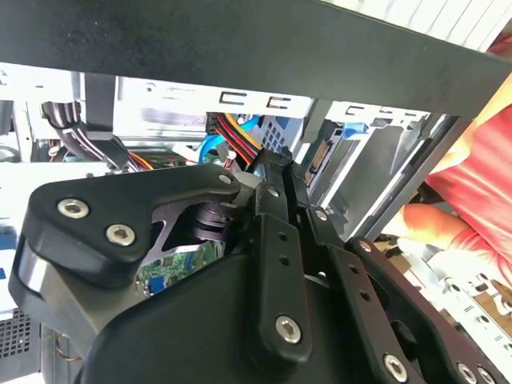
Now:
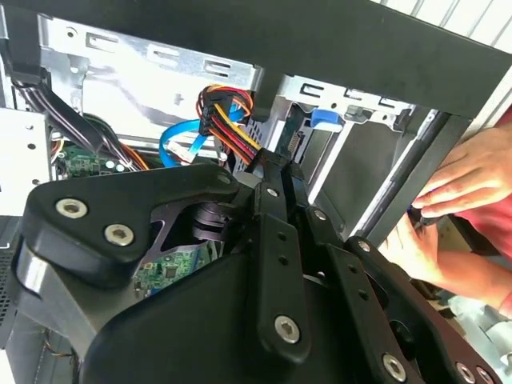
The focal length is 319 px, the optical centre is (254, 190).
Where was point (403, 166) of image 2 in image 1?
[414, 160]
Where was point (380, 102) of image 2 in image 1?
[406, 113]
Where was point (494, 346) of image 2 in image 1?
[434, 274]
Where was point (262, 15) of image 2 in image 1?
[329, 54]
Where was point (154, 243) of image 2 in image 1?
on the gripper
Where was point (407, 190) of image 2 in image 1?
[414, 181]
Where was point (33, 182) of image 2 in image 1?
hidden
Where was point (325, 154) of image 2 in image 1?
[346, 155]
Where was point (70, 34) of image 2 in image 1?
[149, 88]
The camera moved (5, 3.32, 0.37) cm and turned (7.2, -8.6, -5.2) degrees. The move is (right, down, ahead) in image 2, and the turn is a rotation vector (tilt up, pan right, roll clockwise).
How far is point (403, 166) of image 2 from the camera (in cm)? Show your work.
Match in image 1: (414, 160)
Lens distortion: small
Corrected for the turn = (414, 160) rotated by (-7.2, 8.6, 5.2) degrees = (480, 218)
Shift in x = 480 - 403 = 77 px
Pixels from centre = 480 - 254 = 226 px
Depth = (focal length * move right - pixels from centre * move ahead) / shift = (319 * 5 - 226 * 0.37) / 77 = (1595 - 83.62) / 77 = 1511.38 / 77 = 19.6 cm
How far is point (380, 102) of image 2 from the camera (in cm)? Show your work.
Match in image 1: (406, 113)
Lens distortion: small
Corrected for the turn = (406, 113) rotated by (-7.2, 8.6, 5.2) degrees = (471, 167)
Shift in x = 471 - 380 = 91 px
Pixels from centre = 471 - 254 = 217 px
Depth = (focal length * move right - pixels from centre * move ahead) / shift = (319 * 5 - 217 * 0.37) / 91 = (1595 - 80.29) / 91 = 1514.71 / 91 = 16.6 cm
